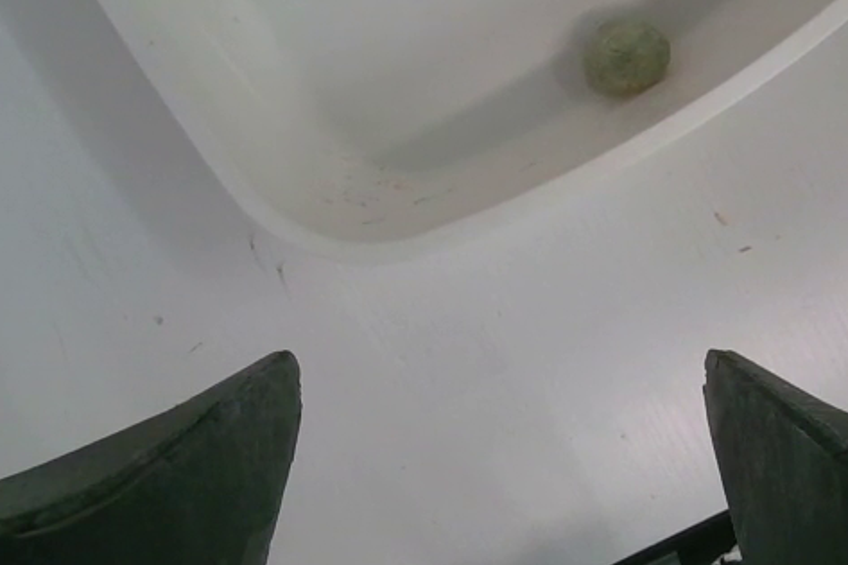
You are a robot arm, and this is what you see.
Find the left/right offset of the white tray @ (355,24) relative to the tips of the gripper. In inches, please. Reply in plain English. 2.6 inches left to line up with the white tray.
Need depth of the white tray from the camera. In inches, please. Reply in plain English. That's 12.3 inches.
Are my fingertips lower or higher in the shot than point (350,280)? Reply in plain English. The fingertips are lower in the shot.
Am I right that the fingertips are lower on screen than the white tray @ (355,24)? Yes.
